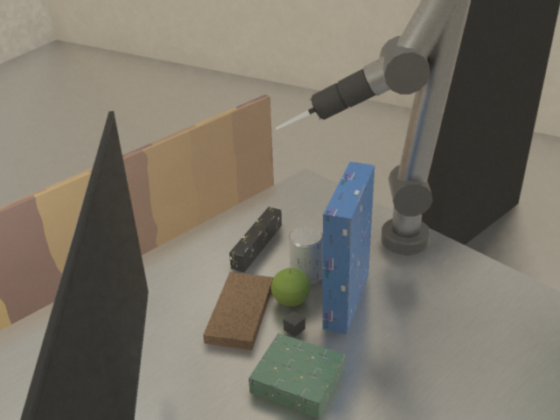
Find the distance between the cube @ (294, 324) and the box @ (297, 374).
=> Approx. 0.14 metres.
For this image, determine the depth of the can @ (307, 252).
=> Approx. 1.35 metres.
What is the depth value of pixel (255, 282)?
=> Approx. 1.39 metres.
what depth is the box @ (297, 374) at
=> Approx. 1.15 metres.
The cube @ (294, 324) is how far from the camera?
=> Approx. 1.27 metres.
Please report the distance between the lens and pixel (110, 257).
=> Approx. 0.87 metres.
